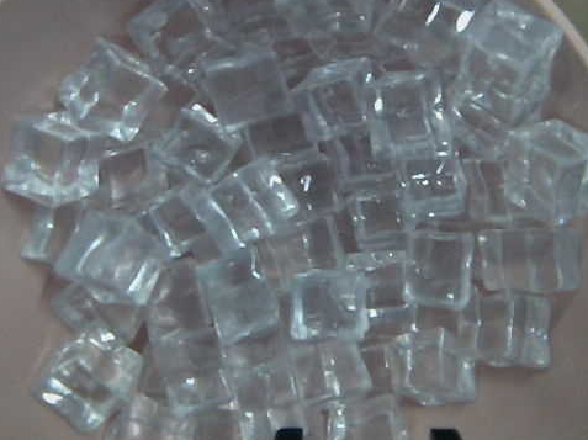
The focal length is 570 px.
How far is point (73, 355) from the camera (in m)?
0.174
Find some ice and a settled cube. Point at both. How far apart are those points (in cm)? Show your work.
Ice: pixel (110, 94), depth ≈ 17.6 cm
Settled cube: pixel (88, 378), depth ≈ 17.4 cm
Difference across the image ≈ 8.8 cm
Depth difference = 17.6 - 17.4 = 0.2 cm
Straight-line distance = √(difference across the image² + depth difference²) = √(8.8² + 0.2²) = 8.8 cm
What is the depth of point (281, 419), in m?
0.182
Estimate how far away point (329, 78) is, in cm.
18.0
